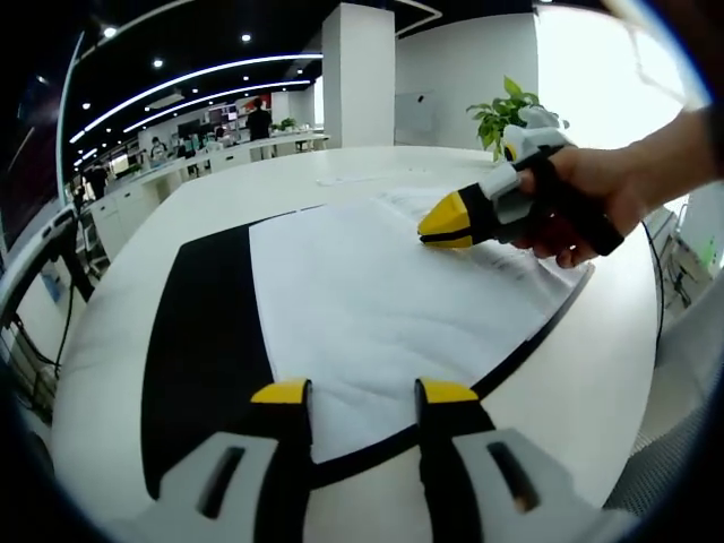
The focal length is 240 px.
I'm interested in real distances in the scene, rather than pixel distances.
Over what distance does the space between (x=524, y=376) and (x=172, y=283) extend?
32.8 centimetres

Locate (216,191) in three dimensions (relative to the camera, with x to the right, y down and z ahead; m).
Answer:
(-0.372, -0.201, 0.494)

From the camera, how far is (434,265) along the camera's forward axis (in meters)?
0.204

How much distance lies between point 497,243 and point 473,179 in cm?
38.1

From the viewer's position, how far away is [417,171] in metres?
0.557

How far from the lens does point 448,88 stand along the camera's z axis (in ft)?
7.337

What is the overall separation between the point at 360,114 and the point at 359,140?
13.15 inches

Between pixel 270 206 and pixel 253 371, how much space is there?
29.9 cm

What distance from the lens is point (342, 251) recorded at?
9.07 inches

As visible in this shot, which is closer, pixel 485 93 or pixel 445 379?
pixel 445 379

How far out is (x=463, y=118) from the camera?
2262 millimetres

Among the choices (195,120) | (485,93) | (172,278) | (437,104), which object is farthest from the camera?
(195,120)

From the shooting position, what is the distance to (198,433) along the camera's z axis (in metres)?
0.086

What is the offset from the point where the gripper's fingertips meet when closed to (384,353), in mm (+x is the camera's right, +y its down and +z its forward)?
(8, -9, 21)

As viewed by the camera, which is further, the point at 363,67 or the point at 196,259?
the point at 363,67

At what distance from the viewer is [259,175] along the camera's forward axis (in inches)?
22.86

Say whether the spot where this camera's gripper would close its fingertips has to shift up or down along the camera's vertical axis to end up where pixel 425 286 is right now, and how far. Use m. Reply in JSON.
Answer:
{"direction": "up", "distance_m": 0.047}

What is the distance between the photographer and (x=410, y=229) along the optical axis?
10.17 inches

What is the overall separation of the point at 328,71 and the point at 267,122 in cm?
187.9

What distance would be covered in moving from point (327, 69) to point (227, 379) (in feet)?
10.961

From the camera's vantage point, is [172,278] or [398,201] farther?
[398,201]

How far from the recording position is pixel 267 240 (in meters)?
0.260

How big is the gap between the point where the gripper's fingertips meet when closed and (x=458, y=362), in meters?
0.054

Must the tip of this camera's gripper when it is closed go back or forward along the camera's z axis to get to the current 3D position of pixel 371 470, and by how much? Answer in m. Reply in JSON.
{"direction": "back", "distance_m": 0.032}

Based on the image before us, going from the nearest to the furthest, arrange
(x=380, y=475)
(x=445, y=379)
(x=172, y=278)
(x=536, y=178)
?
(x=380, y=475) → (x=445, y=379) → (x=536, y=178) → (x=172, y=278)

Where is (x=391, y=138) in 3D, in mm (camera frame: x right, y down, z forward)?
(360, -1723, 2735)

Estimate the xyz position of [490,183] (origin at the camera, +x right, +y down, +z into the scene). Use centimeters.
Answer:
(9.8, -6.8, 15.8)
